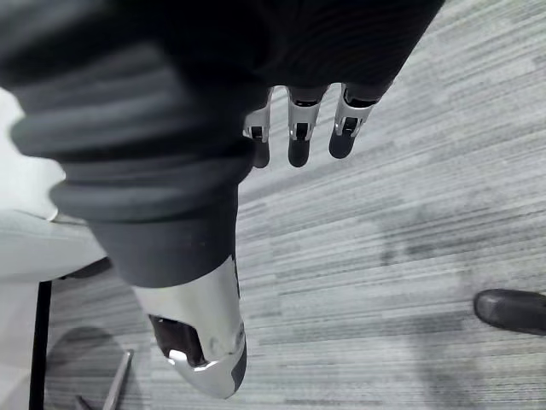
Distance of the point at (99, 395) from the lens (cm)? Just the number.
83.6
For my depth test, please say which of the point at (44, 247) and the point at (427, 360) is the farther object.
point at (44, 247)
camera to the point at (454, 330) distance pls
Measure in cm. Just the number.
46.0
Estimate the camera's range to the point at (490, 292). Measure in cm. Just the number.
44.4
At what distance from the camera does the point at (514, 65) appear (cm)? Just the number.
49.2
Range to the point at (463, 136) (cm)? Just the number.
50.9
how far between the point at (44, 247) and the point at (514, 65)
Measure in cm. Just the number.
105.5
